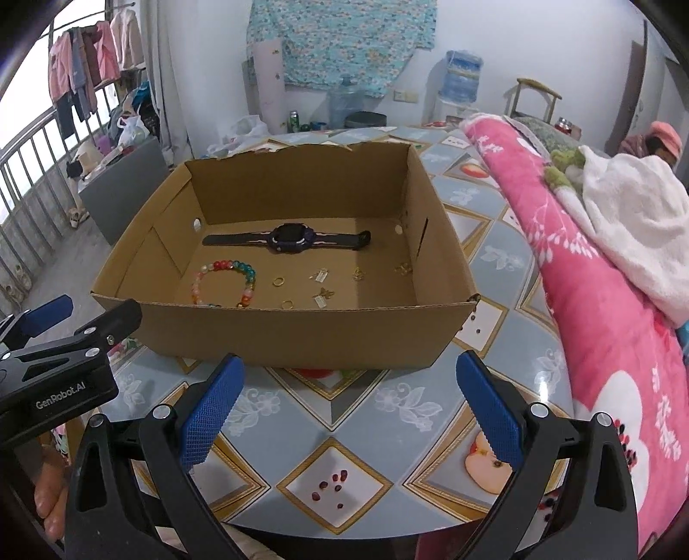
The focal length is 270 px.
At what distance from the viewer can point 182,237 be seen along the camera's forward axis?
287 mm

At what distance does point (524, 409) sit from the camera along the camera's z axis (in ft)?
0.212

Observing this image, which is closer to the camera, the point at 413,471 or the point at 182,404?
the point at 182,404

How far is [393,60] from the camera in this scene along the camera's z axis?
132.5 centimetres

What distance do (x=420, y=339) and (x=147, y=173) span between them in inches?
62.50

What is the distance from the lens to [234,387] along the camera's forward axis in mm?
95

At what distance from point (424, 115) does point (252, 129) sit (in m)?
1.245

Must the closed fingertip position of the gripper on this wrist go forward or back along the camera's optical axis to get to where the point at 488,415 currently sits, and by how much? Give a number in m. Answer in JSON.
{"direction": "back", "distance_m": 0.054}

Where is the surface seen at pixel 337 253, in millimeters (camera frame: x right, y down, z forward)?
(-17, -35, 310)

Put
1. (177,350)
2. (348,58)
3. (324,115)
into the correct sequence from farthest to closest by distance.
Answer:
1. (324,115)
2. (348,58)
3. (177,350)

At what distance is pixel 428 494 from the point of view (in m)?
0.155

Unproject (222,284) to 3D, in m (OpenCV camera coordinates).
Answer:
(-0.150, 0.002, 0.282)

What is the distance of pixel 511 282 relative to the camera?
0.268 m

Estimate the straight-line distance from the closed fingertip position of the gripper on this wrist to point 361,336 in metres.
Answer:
0.037

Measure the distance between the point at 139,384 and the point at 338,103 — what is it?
1888 mm

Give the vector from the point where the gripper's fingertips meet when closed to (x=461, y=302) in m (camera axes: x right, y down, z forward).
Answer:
(0.067, -0.025, 0.027)

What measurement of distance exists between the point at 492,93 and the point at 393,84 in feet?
2.403

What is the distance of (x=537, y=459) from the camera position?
44 mm

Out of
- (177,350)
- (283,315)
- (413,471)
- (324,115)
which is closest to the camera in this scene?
(283,315)

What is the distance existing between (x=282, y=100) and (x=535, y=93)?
6.176 feet

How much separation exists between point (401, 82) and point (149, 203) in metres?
1.919

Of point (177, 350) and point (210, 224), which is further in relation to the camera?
point (210, 224)

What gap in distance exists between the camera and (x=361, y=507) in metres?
0.151

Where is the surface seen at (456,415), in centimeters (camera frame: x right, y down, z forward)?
(9.0, 11.4, 19.6)

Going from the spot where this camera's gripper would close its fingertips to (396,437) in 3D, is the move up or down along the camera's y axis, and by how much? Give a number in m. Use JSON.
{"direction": "down", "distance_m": 0.090}

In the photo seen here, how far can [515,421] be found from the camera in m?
0.061

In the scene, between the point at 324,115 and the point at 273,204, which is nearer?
the point at 273,204
